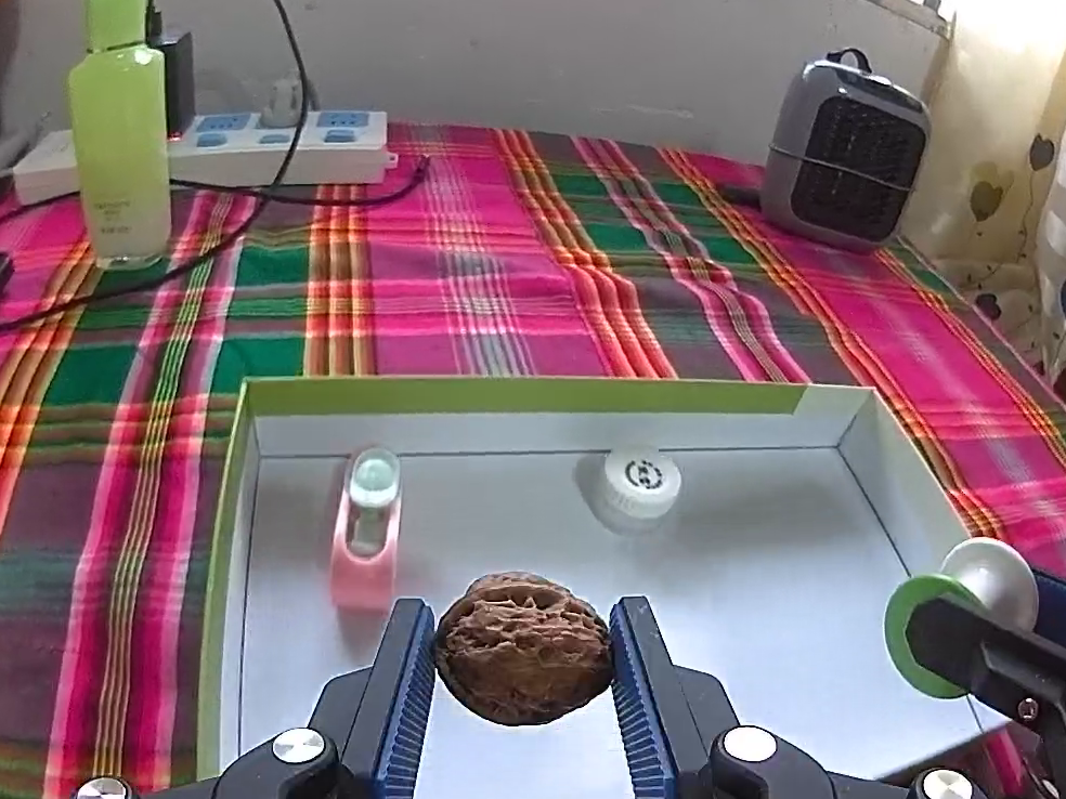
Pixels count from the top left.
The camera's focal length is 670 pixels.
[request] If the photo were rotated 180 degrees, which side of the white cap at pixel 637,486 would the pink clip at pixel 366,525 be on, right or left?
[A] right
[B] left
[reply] [A]
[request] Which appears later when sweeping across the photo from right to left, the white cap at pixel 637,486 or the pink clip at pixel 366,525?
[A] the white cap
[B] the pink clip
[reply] [B]
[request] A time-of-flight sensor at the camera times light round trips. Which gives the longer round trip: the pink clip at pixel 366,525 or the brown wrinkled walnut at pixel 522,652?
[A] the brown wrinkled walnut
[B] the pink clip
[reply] [B]
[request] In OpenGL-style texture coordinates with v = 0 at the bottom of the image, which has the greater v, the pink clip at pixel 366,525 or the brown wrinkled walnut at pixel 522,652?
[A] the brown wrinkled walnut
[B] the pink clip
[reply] [B]
